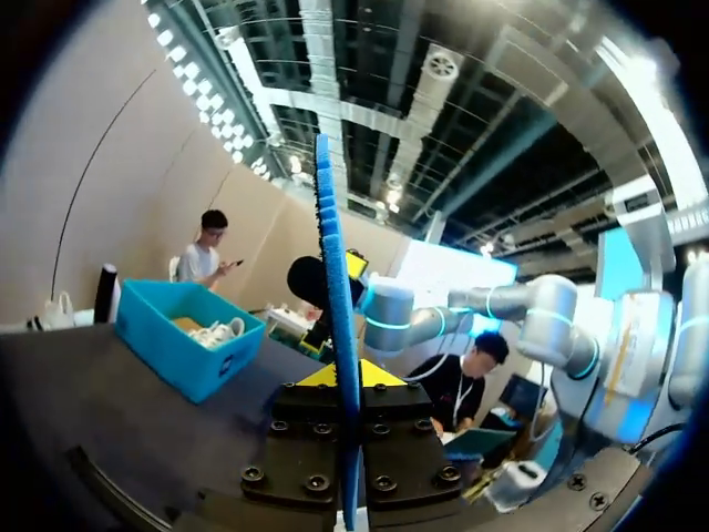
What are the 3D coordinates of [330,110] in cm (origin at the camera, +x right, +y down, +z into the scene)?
(-47.2, -350.3, 421.9)

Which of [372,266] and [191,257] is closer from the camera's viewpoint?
[191,257]

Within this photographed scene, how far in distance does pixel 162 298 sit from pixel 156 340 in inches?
9.28

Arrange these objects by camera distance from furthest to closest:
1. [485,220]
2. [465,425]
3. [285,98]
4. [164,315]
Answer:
[485,220] → [285,98] → [465,425] → [164,315]

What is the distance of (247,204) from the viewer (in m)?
2.413

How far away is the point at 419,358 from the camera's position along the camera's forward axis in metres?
1.965

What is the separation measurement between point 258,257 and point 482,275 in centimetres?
245.5

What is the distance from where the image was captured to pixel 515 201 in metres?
4.540

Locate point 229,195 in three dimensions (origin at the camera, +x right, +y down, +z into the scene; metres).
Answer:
(-1.330, -0.821, 2.204)

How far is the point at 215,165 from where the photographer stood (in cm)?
184.5

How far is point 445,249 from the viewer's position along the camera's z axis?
6.487 ft

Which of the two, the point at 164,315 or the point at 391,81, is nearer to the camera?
the point at 164,315

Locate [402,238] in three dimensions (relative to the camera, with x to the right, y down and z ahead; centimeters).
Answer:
(54.1, -34.8, 246.8)

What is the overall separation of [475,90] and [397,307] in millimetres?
4428

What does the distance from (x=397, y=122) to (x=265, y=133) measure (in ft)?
14.548

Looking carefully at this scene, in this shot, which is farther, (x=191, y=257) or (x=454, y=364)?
(x=191, y=257)

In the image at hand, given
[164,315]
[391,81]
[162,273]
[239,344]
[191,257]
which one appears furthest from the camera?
[391,81]

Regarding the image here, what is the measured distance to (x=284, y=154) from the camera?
6.635m

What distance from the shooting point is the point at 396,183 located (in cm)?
613.9

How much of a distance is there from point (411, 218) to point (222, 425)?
7.410 meters

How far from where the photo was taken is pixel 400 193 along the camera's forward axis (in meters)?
6.630

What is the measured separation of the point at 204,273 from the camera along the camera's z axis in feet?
4.954

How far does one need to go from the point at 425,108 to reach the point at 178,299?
14.200ft
